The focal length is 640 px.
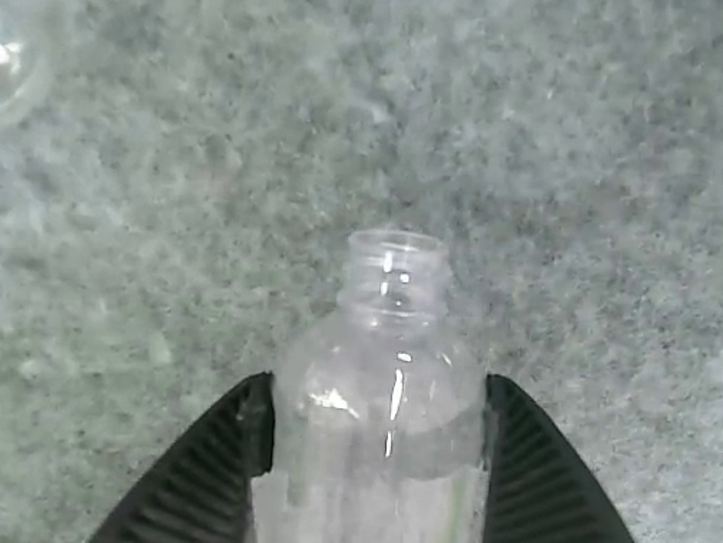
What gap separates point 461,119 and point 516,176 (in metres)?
0.02

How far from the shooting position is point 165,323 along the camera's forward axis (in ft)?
0.47

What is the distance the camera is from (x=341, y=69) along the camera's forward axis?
0.13 m

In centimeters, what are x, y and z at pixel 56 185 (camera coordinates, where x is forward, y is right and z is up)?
(13.3, -6.0, 1.7)

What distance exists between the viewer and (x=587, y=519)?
8.6 cm

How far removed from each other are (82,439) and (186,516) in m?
0.07

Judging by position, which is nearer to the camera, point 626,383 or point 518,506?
point 518,506

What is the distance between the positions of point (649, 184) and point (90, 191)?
11.6 centimetres

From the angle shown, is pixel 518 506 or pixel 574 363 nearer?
pixel 518 506

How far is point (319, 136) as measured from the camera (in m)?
0.13

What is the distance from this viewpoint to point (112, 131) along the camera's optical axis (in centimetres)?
13.1

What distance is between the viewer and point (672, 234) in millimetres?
141

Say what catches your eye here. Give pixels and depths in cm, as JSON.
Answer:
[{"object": "bottle", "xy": [387, 423], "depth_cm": 14.3}]

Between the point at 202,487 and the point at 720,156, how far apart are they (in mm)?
122

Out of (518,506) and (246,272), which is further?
(246,272)

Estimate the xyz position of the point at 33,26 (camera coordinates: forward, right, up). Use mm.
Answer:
(125, -60, 45)

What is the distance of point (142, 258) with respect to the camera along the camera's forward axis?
13.8cm

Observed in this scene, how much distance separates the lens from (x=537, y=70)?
0.425ft
